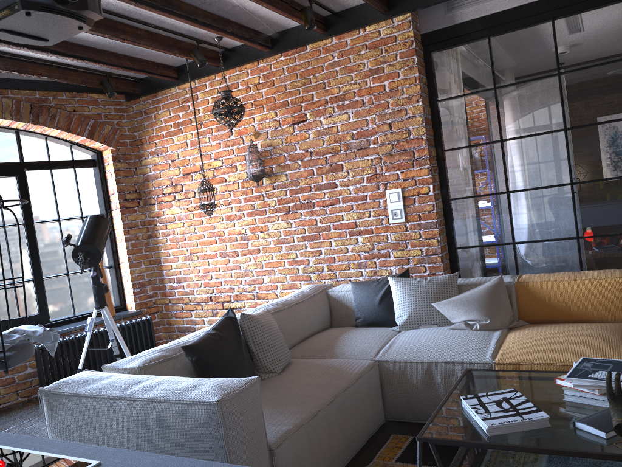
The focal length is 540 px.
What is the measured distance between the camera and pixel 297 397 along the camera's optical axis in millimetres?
2560

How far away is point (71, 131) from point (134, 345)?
205 cm

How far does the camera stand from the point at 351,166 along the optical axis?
14.0ft

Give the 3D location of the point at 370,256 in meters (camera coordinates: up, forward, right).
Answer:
(-0.15, 4.26, 0.47)

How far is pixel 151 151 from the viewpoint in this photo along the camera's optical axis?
17.3 ft

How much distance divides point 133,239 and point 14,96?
5.31 ft

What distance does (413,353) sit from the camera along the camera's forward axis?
9.97 feet

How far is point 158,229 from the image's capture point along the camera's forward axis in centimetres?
533

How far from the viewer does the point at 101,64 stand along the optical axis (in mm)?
4192

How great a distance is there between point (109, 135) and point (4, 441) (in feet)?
14.4

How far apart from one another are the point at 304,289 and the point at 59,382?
2.06 m

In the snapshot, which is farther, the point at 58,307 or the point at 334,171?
the point at 58,307

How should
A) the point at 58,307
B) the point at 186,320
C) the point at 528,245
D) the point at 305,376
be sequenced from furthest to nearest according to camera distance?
the point at 58,307 → the point at 186,320 → the point at 528,245 → the point at 305,376

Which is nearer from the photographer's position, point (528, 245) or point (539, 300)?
point (539, 300)

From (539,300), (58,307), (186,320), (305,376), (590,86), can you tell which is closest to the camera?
(305,376)

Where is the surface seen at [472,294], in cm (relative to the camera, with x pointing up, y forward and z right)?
(-36, 337, 101)

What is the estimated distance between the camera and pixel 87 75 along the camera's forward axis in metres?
4.69

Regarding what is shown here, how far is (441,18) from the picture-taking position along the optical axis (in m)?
3.96

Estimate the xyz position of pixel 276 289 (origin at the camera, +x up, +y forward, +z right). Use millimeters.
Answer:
(-463, 4730, -301)

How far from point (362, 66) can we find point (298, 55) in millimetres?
587

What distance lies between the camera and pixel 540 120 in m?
3.75

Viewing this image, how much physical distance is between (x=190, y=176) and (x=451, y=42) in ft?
8.44

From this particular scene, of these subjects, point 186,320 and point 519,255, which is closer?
point 519,255
